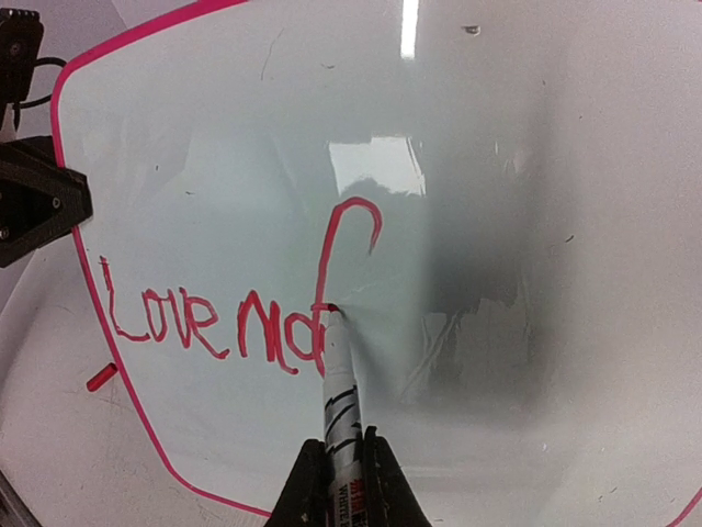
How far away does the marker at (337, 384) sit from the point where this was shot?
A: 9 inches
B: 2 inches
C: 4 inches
C
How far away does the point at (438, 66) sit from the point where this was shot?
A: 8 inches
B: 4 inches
B
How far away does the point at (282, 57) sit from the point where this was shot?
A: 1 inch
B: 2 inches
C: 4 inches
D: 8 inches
C
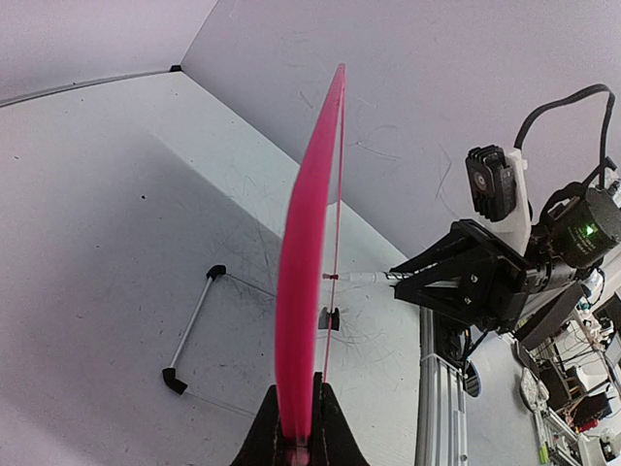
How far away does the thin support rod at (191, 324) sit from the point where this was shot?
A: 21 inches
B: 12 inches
B
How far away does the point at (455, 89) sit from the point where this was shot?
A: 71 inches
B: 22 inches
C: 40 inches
B
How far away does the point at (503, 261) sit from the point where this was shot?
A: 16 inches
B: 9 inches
B
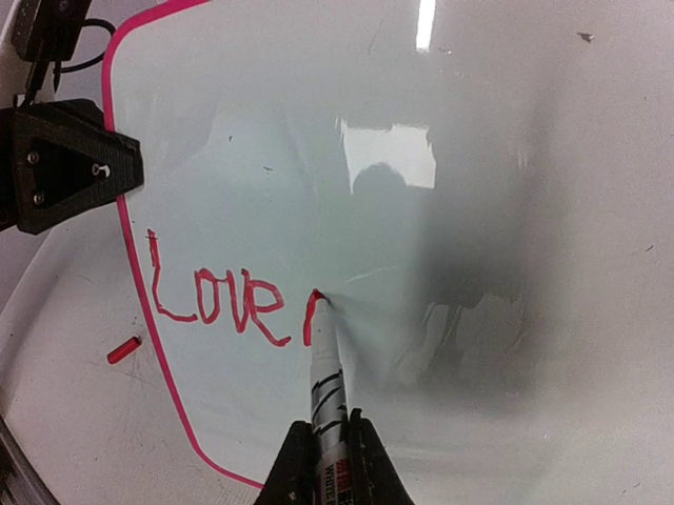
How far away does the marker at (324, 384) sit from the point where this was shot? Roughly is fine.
4 inches
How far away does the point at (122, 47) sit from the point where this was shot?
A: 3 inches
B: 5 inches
B
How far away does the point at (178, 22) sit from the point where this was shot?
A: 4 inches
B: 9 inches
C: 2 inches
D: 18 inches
A
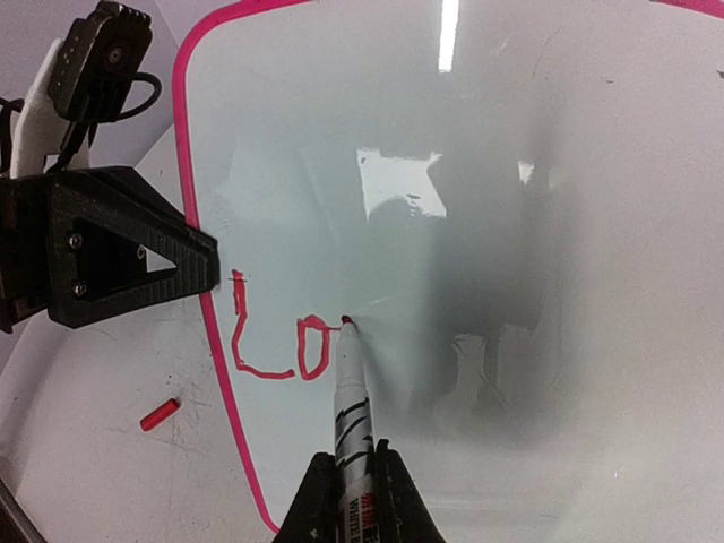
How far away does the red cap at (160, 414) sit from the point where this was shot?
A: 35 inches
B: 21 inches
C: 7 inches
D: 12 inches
D
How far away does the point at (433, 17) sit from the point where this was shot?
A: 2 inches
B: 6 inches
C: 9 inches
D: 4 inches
D
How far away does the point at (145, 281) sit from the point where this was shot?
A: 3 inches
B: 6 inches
B
